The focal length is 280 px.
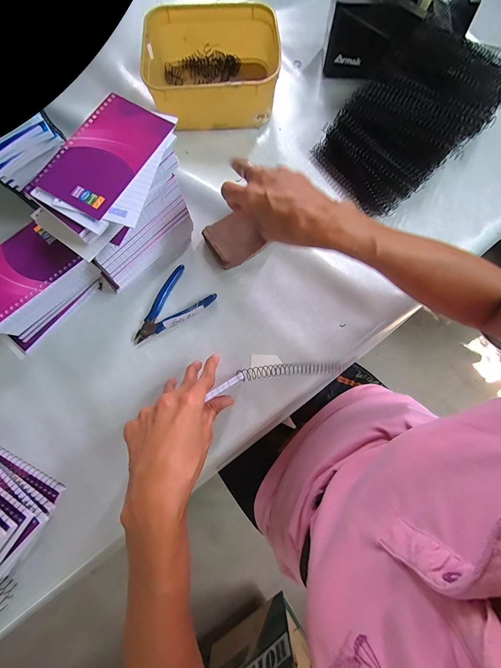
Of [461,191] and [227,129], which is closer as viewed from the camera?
[461,191]

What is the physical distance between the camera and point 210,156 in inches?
17.45

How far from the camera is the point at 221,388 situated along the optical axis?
279 mm

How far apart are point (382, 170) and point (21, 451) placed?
23.28 inches

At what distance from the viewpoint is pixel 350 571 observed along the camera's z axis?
202mm

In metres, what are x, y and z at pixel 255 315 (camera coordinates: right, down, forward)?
(0.008, -0.024, 0.381)

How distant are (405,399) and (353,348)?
6.45 inches

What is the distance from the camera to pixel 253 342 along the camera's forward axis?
0.372 metres

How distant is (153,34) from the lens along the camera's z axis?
0.457 metres

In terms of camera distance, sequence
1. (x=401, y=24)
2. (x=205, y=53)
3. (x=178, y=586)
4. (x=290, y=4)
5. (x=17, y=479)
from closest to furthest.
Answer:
1. (x=178, y=586)
2. (x=17, y=479)
3. (x=401, y=24)
4. (x=205, y=53)
5. (x=290, y=4)

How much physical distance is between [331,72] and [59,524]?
0.758m

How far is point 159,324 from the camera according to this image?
0.374m

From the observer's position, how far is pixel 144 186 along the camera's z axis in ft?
0.910

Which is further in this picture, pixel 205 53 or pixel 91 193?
pixel 205 53

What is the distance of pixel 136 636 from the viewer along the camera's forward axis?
0.206 m

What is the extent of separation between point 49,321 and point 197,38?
0.504 meters

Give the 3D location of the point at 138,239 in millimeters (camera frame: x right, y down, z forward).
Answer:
(-134, -113, 347)

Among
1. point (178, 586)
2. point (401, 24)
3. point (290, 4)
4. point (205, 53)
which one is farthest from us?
point (290, 4)

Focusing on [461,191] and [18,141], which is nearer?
[18,141]

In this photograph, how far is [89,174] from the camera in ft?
0.913

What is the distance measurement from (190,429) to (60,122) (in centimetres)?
52.0

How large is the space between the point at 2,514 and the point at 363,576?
0.342 metres

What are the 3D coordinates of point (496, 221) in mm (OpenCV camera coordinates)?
(367, -167, 414)
